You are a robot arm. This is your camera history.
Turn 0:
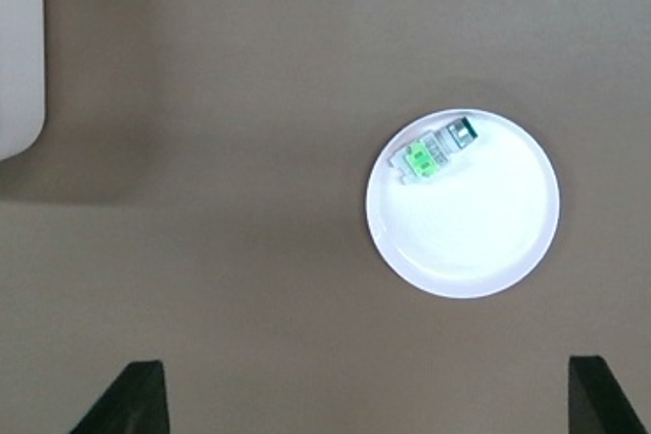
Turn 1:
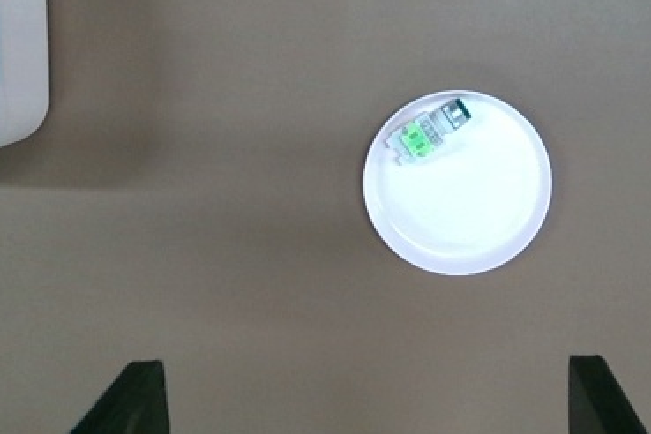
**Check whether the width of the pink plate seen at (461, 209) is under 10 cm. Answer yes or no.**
No

